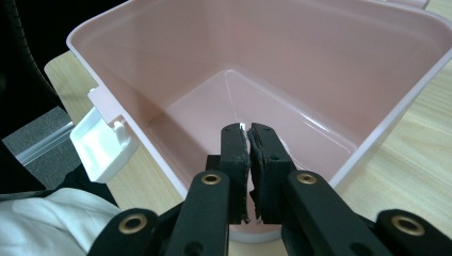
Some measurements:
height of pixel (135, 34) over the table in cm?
10.2

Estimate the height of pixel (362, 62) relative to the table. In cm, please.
8.9

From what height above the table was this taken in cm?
20.6

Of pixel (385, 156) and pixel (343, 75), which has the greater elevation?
pixel (343, 75)

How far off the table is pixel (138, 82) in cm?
5.6

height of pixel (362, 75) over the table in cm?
8.0

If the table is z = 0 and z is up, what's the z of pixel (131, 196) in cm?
0.0

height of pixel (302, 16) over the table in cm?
10.6

